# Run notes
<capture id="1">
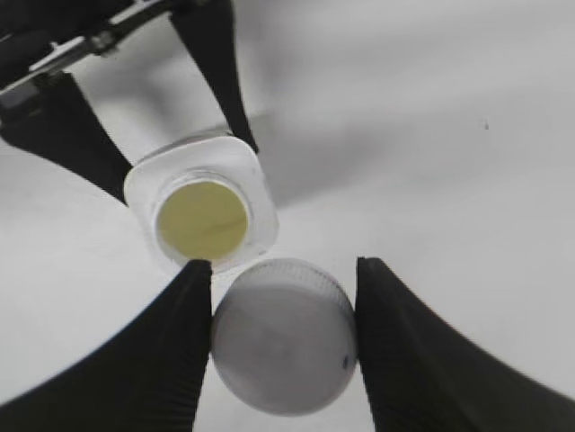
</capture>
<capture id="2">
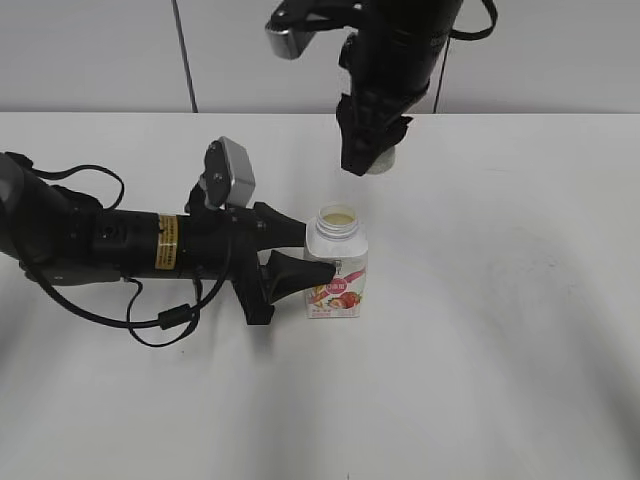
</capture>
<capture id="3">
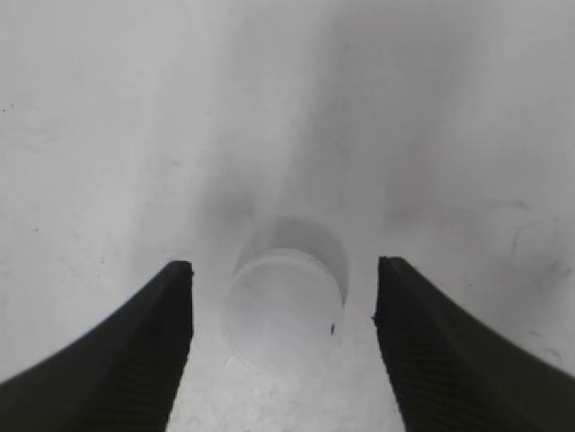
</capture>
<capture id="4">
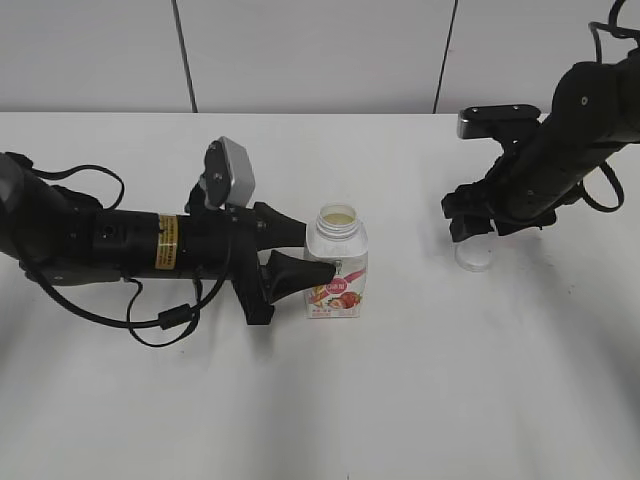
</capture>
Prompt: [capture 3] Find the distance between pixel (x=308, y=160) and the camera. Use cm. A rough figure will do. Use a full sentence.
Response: The estimated depth of pixel (x=308, y=160) from the camera is 14 cm.

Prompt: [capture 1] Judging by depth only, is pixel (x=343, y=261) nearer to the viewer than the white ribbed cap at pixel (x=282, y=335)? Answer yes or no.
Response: no

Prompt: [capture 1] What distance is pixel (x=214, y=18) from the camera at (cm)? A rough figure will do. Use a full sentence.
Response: The distance between the lens and pixel (x=214, y=18) is 16 cm.

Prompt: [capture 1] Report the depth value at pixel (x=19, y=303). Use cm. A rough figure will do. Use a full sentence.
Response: The distance between the lens and pixel (x=19, y=303) is 28 cm.

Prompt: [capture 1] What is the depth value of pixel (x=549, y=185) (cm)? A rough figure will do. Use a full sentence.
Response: Pixel (x=549, y=185) lies at roughly 28 cm from the camera.

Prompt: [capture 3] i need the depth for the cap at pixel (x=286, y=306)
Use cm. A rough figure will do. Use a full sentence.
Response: The range from the camera to the cap at pixel (x=286, y=306) is 14 cm.

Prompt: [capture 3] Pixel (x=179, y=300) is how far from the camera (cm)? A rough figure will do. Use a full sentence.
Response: From the look of it, pixel (x=179, y=300) is 11 cm from the camera.

